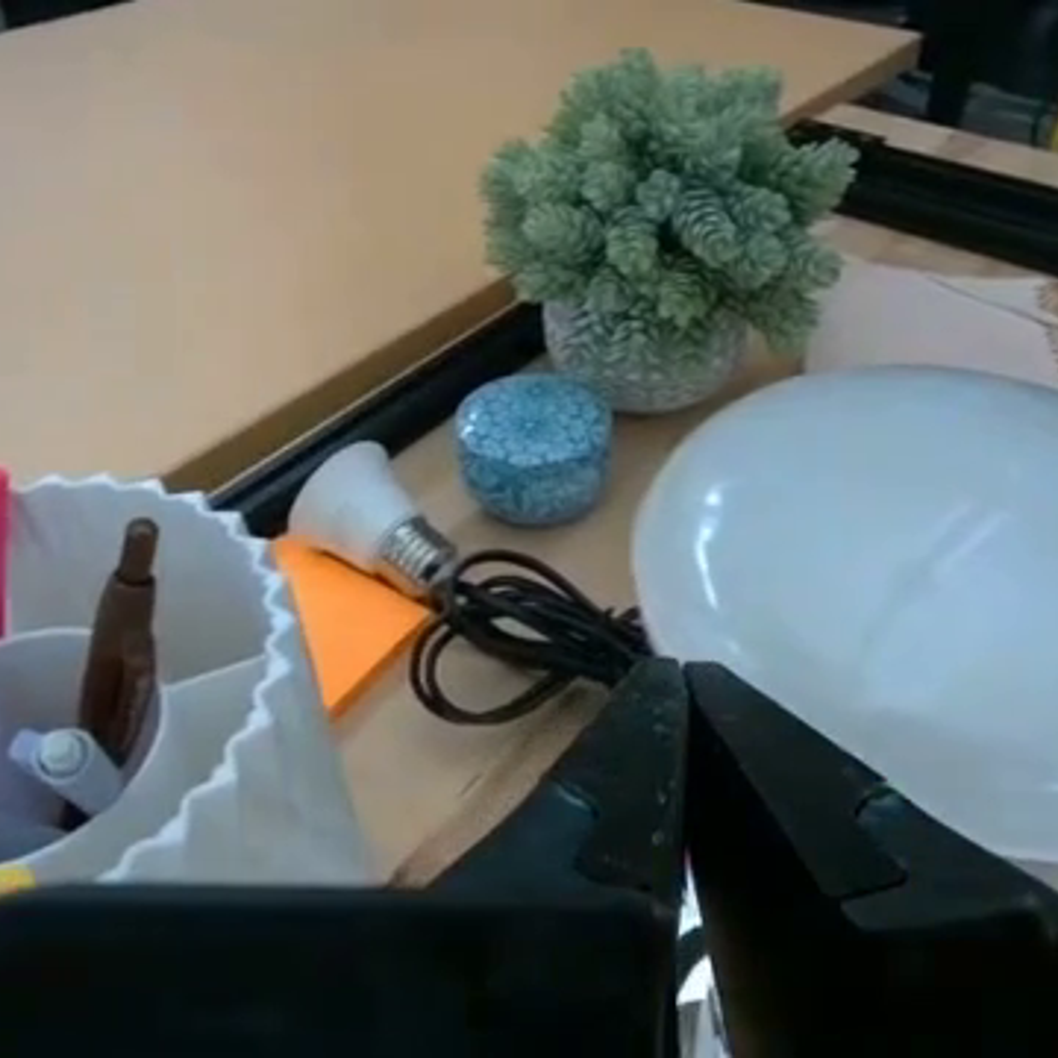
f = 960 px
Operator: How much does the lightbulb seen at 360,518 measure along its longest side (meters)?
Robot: 0.057
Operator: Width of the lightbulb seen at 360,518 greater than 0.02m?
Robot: yes
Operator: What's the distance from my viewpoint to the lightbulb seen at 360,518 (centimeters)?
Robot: 34.2
